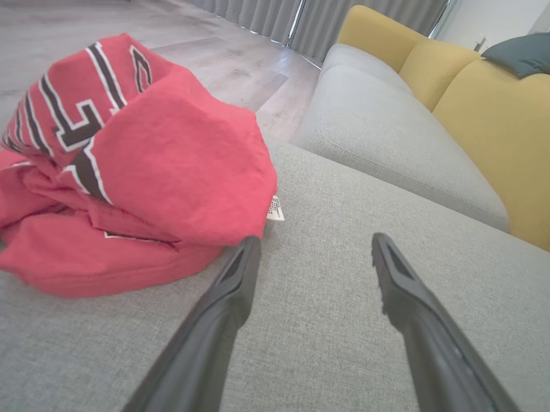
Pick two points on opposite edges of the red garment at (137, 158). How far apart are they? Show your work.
Real span ~ 16.9 cm
Endpoints: (49, 292), (193, 75)
Apparent span = sqrt((193 - 49)**2 + (292 - 75)**2) = 260 px
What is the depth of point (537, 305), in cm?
32.0
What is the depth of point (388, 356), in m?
0.206
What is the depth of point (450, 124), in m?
1.271
